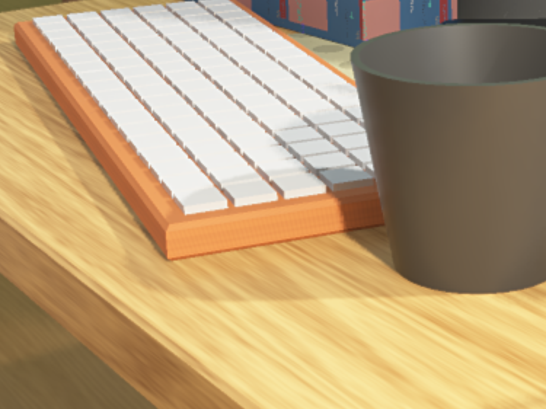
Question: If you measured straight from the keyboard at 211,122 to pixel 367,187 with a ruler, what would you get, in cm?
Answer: About 10.7 centimeters.

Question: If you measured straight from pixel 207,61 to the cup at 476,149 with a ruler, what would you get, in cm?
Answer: About 29.1 centimeters.

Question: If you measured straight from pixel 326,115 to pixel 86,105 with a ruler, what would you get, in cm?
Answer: About 11.6 centimeters.

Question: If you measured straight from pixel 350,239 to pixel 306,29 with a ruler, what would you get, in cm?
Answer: About 32.1 centimeters.

